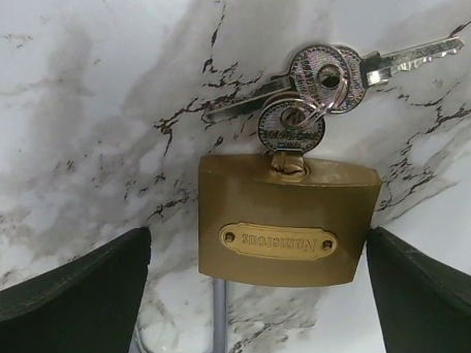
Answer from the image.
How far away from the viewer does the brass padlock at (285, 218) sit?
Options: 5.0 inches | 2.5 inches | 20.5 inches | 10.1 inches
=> 5.0 inches
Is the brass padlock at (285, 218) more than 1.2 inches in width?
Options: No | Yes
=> Yes
